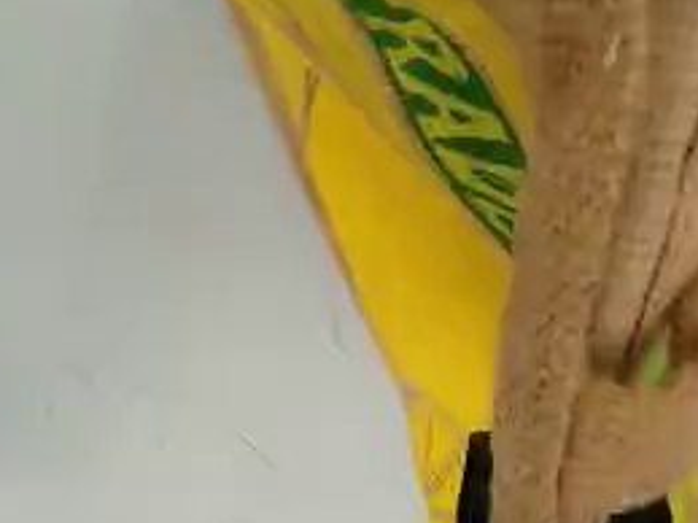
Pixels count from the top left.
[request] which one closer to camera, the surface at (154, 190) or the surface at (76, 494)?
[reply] Looks like the surface at (154, 190).
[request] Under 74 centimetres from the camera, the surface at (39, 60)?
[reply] Yes
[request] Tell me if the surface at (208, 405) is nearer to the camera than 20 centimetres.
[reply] No
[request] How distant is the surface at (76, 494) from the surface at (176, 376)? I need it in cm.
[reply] Just about 12.3 centimetres.
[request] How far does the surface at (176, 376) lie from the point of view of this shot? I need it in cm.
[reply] 45.3 centimetres.
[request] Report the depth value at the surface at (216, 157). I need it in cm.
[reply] Close to 39.9 centimetres.
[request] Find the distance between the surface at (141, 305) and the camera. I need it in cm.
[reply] Estimated at 44.1 centimetres.
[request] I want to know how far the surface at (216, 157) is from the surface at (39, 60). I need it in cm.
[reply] ~9.6 centimetres
